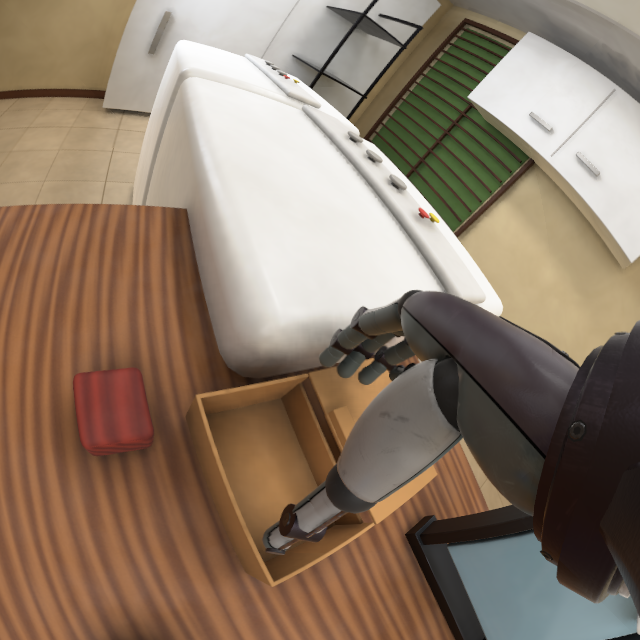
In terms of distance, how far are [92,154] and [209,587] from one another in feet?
6.983

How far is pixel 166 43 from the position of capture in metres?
1.289

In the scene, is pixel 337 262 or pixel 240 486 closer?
pixel 240 486

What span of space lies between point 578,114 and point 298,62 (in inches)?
87.29

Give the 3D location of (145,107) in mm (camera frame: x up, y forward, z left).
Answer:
(1728, 1679, 1419)

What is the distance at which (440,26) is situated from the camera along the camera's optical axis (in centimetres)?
194.6

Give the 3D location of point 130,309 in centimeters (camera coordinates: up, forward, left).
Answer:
(0.9, 22.3, 16.6)

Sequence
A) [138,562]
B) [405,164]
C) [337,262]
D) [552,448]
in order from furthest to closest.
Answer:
[405,164] → [337,262] → [138,562] → [552,448]

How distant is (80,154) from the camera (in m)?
1.202

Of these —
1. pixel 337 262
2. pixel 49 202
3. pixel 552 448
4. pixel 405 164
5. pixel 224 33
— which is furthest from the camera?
pixel 405 164

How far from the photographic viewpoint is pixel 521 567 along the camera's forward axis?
0.483 feet

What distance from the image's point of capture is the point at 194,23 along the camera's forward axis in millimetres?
1239

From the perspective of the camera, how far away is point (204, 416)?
0.546 ft

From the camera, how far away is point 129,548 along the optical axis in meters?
0.125

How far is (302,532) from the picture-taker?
0.351 ft

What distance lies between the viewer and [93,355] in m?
0.184

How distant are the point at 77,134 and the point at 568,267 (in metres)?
3.630

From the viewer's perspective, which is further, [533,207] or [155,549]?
[533,207]

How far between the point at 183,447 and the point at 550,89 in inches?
101.62

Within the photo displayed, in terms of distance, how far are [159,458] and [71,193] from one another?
5.396 feet

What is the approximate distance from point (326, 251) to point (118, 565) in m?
0.330

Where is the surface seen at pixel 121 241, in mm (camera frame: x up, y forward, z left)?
(81, 252, 205)

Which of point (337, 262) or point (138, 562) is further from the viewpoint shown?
point (337, 262)
